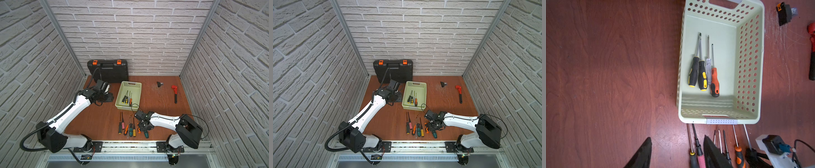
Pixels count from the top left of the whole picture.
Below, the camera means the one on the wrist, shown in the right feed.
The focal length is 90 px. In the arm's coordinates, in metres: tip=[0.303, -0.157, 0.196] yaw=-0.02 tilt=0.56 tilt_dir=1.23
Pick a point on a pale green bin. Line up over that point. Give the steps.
Pale green bin: at (748, 65)
Where the gripper would land: (666, 107)
Gap right in the image ≈ 0.237 m
Gap up in the image ≈ 0.117 m
Image right, in the arm's axes = (cos(yaw), sin(yaw)) = (cos(-0.02), sin(-0.02)) = (1.000, -0.020)
Image up, in the arm's axes = (-sin(yaw), cos(yaw)) = (0.020, 1.000)
Move = gap right × image right + gap up × image up = 0.237 × (1.000, -0.020) + 0.117 × (0.020, 1.000) = (0.239, 0.112) m
Goal = tip + move = (0.303, -0.157) + (0.239, 0.112) = (0.542, -0.045) m
Distance to move = √(0.239² + 0.112²) = 0.264 m
Lined up already (within 0.02 m)? 0.264 ≥ 0.02, so no
